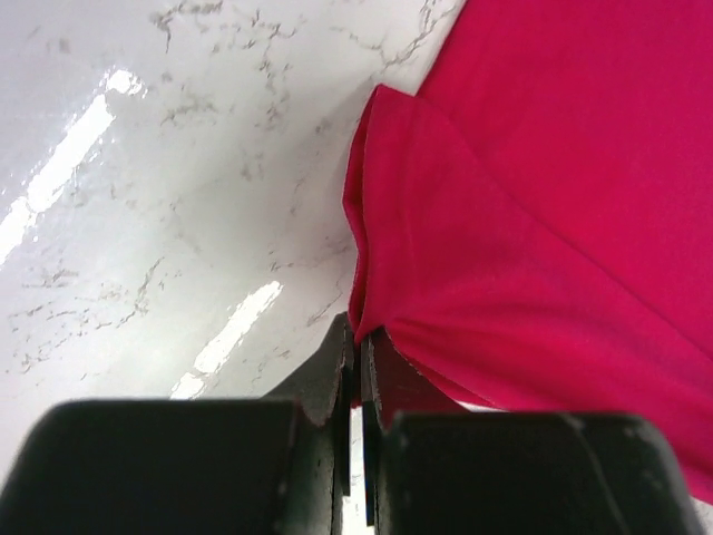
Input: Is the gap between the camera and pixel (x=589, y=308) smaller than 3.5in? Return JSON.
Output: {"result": false}
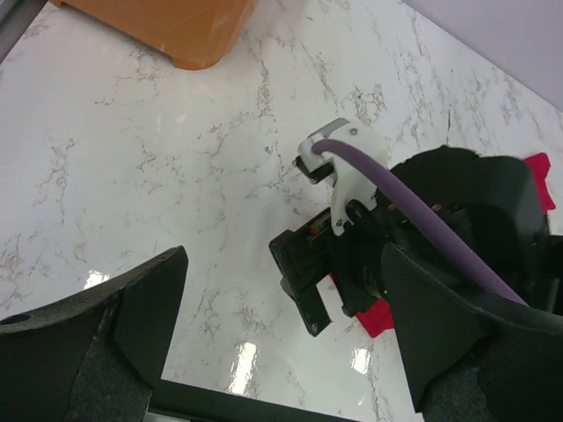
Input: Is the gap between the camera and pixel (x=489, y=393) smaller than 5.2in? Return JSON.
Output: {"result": true}
